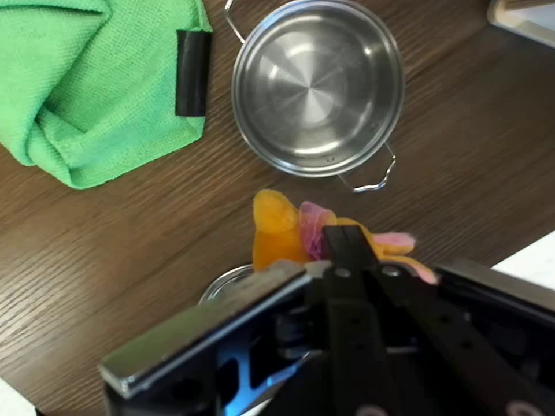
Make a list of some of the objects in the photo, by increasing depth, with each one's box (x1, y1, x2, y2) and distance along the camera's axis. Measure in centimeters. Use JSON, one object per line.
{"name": "stainless steel pot", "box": [224, 0, 404, 192], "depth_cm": 25.8}
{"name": "stainless steel pot", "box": [198, 264, 254, 304], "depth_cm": 29.9}

